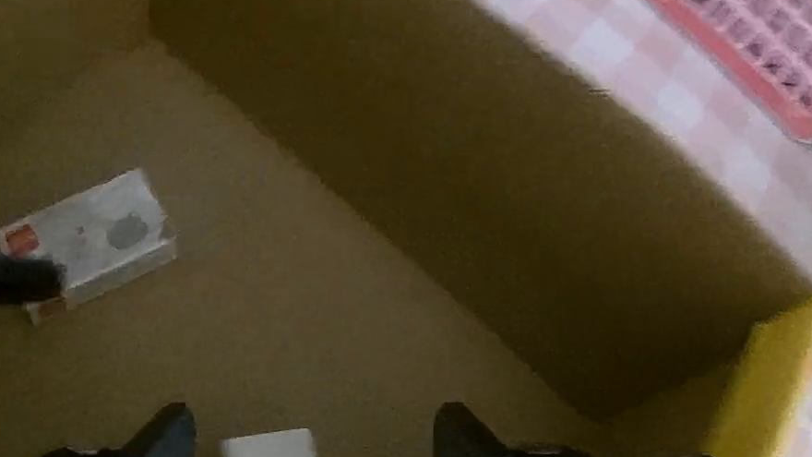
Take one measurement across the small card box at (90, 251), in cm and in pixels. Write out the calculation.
Physical size ≈ 3.4 cm
Endpoints: (66, 197), (109, 291)
Size in pixels = sqrt((109 - 66)^2 + (291 - 197)^2) = 103 px
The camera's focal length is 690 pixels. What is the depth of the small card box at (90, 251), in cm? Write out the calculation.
Distance = focal length * physical size / size in pixels = 690 * 3.4 / 103 = 22.8 cm
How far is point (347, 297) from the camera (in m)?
0.239
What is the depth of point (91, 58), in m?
0.253
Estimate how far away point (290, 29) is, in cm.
21.0
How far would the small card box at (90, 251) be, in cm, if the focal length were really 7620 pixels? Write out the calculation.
Distance = focal length * physical size / size in pixels = 7620 * 3.4 / 103 = 251.5 cm
